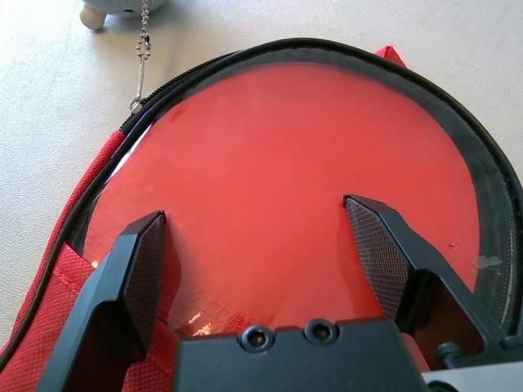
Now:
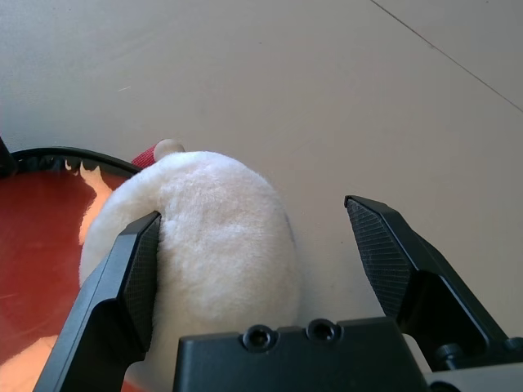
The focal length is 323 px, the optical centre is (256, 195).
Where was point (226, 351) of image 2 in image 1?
on the gripper
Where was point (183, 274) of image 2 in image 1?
moved
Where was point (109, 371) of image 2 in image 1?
on the gripper
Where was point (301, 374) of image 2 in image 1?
on the gripper
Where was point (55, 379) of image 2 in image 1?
on the gripper
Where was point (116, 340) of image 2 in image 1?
on the gripper
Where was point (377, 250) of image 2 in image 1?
on the gripper
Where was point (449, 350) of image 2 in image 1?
on the gripper
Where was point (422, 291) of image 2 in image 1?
on the gripper
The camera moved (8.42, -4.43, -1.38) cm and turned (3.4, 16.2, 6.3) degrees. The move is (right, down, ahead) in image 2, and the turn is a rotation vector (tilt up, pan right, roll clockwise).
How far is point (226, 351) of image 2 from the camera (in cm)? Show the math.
In image 1: it moves with the camera, so can't triangulate
Depth ≈ 6.3 cm
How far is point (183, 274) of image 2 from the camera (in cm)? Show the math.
In image 1: it moved, so can't triangulate
Depth ≈ 10.5 cm
